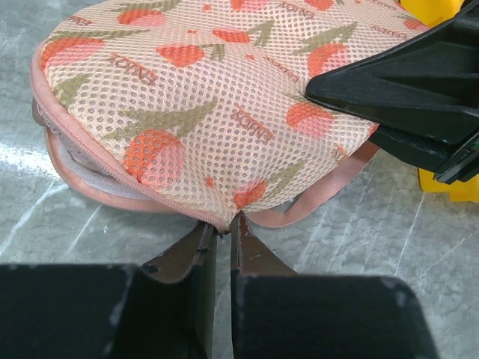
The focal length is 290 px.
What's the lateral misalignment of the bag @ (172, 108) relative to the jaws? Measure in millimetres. left by 23 millimetres
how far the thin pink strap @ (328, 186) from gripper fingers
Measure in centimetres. roughly 10.1 centimetres
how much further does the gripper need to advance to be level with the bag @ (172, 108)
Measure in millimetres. roughly 25 millimetres
